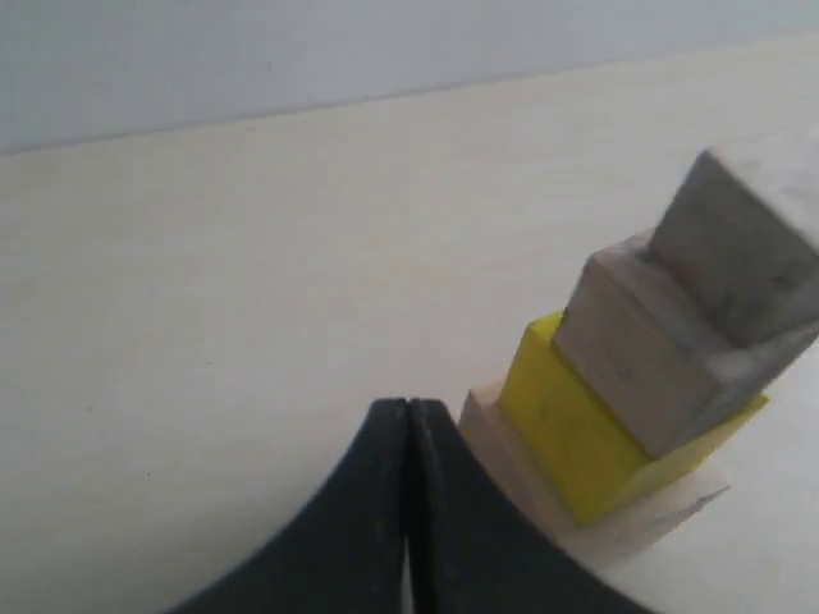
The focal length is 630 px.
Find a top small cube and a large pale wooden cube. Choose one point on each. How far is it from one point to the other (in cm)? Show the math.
Top small cube: pixel (735, 237), depth: about 16.1 cm
Large pale wooden cube: pixel (672, 376), depth: about 17.6 cm
Gap in the image plane: about 3.9 cm
Depth gap = 17.6 - 16.1 = 1.5 cm
Total distance = sqrt(gap in the image plane^2 + depth gap^2) = sqrt(3.9^2 + 1.5^2) = 4.2 cm
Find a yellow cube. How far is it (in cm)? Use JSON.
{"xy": [602, 470], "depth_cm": 21.7}
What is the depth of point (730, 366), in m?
0.17
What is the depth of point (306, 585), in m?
0.06
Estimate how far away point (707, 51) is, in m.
0.65
